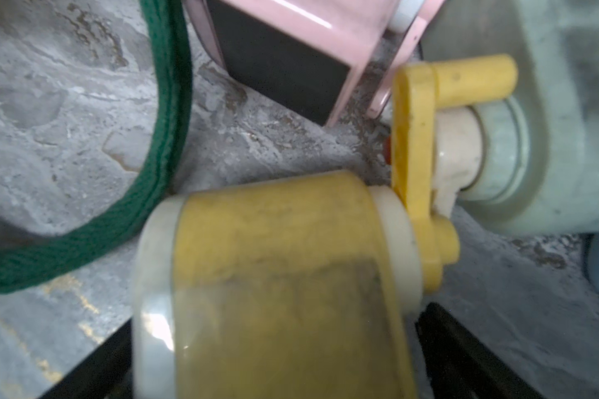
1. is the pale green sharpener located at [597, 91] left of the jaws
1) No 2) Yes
1)
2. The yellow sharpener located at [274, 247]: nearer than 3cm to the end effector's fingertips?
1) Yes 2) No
2)
